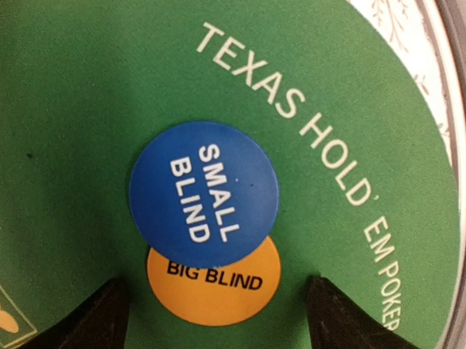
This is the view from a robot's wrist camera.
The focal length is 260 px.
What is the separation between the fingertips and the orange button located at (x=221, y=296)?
approx 4 mm
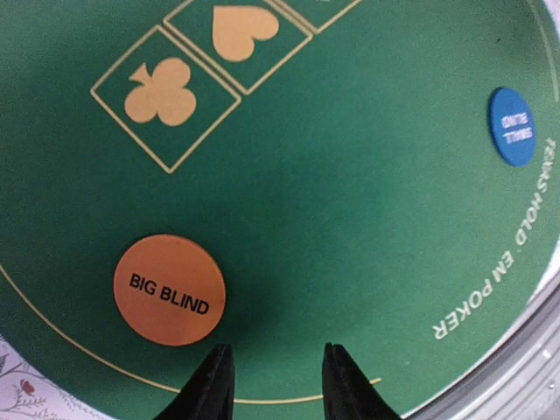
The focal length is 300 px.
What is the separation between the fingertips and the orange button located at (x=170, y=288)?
approx 53 mm
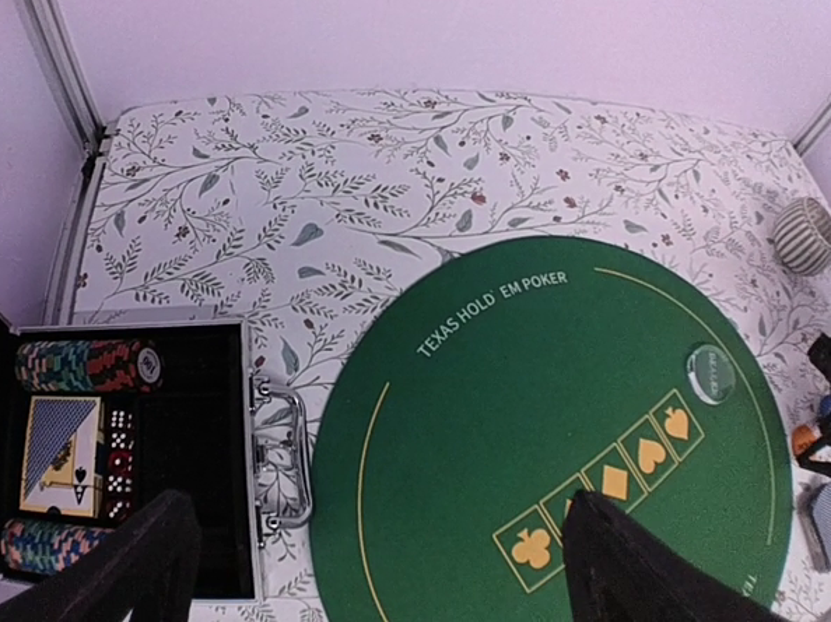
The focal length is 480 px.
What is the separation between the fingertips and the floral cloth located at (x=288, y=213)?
approx 369 mm
